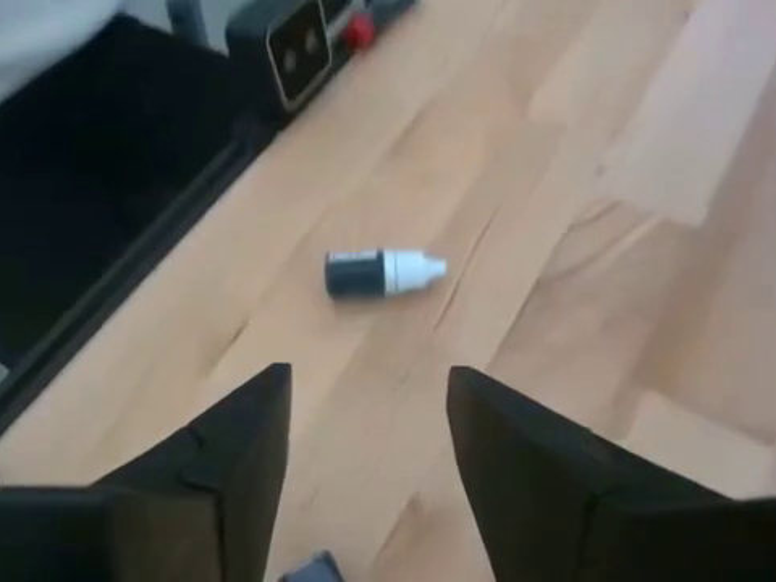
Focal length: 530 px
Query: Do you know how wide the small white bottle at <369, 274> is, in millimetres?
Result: 18 mm
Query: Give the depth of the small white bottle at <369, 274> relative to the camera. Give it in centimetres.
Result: 20.9 cm
